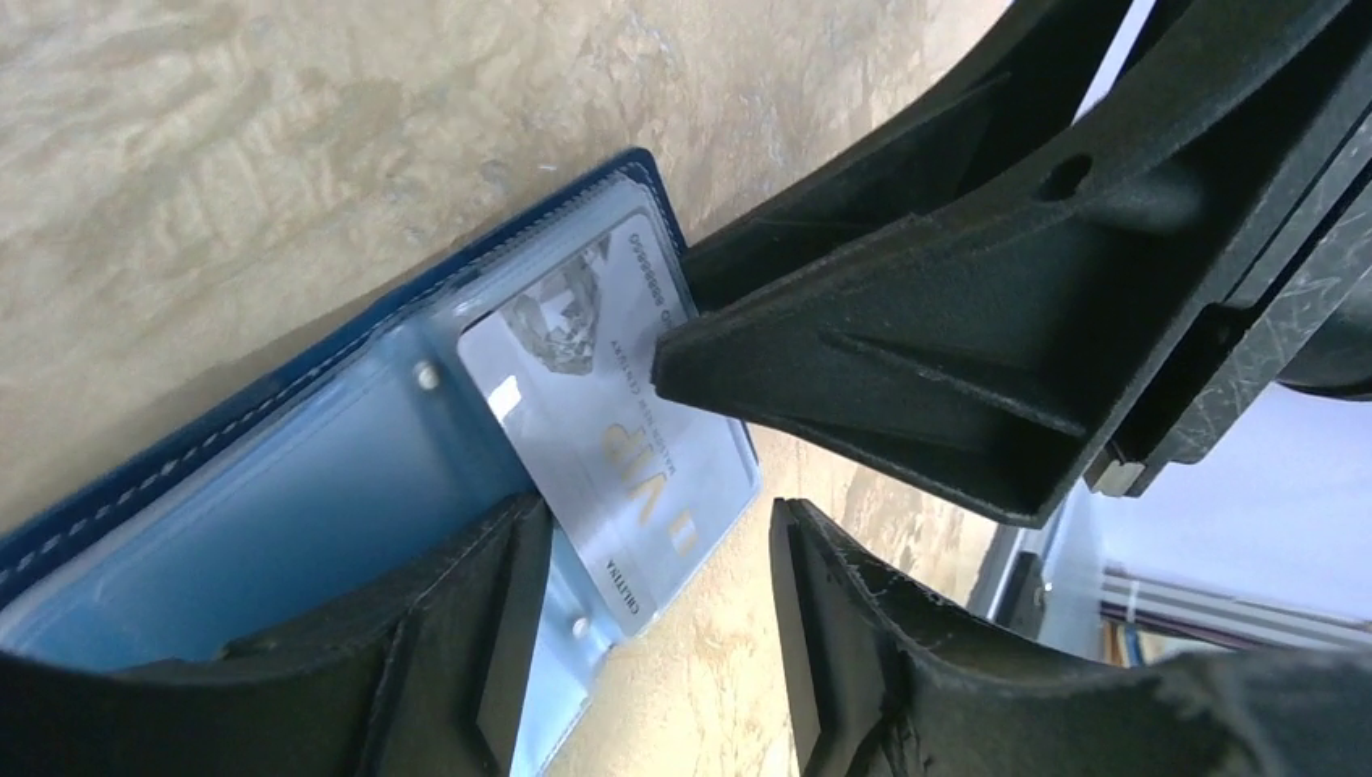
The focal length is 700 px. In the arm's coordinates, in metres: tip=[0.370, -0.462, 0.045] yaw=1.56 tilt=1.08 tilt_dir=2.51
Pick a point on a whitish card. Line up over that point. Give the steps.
Whitish card: pixel (607, 421)
Going straight down, the gripper lands at: (617, 500)
Offset right in the image ≈ -0.004 m
Offset up in the image ≈ 0.018 m
Image right, in the arm's axes = (cos(yaw), sin(yaw)) = (cos(1.56), sin(1.56)) = (0.011, 1.000)
Image up, in the arm's axes = (-sin(yaw), cos(yaw)) = (-1.000, 0.011)
Move = offset right · image right + offset up · image up = -0.004 · (0.011, 1.000) + 0.018 · (-1.000, 0.011) = (-0.018, -0.004) m
New position = tip + move = (0.370, -0.462) + (-0.018, -0.004) = (0.352, -0.466) m
Length of the move = √((-0.018)² + (-0.004)²) = 0.018 m
Lined up before the move (within 0.02 m)? 0.018 < 0.02, so yes
